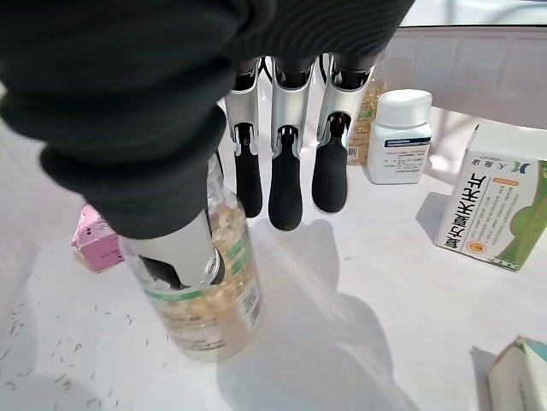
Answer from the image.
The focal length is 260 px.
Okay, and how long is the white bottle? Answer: 7.4 cm.
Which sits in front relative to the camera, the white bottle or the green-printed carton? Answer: The green-printed carton.
